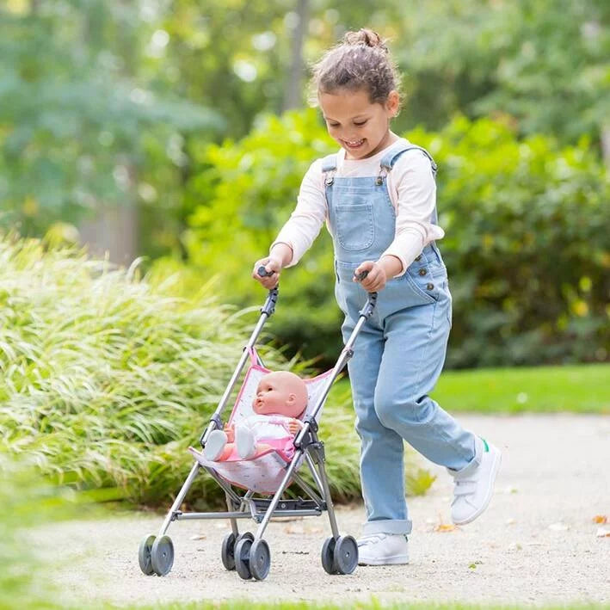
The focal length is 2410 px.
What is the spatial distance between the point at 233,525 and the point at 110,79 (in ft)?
92.0

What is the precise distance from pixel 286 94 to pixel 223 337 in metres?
35.7

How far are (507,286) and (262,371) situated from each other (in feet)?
56.6

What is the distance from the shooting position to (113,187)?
35.3 meters

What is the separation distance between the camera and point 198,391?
1170 centimetres

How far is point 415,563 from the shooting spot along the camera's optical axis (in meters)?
8.58

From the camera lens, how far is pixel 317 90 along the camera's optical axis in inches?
321

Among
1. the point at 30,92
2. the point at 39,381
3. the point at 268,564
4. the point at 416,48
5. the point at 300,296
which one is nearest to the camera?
the point at 268,564

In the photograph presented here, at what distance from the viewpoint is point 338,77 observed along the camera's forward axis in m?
8.04

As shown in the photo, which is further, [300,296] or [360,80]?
[300,296]

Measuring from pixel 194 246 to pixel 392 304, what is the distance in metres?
18.7

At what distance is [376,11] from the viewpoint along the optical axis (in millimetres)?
53531

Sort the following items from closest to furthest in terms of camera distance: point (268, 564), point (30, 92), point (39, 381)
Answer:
1. point (268, 564)
2. point (39, 381)
3. point (30, 92)

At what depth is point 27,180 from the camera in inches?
1346

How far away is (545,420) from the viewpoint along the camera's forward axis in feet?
58.7

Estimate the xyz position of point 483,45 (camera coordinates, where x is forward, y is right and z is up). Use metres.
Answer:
(38.53, 2.85, 4.15)

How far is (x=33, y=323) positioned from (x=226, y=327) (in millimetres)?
1477

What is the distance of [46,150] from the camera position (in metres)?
35.3

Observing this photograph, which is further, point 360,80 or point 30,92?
point 30,92

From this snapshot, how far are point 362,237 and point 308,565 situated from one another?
117 centimetres

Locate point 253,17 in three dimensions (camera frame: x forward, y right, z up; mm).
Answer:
(53969, -1156, 6435)

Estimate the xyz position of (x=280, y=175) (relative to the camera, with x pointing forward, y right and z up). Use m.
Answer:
(24.80, -0.26, 1.33)

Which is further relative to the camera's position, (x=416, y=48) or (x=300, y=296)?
(x=416, y=48)
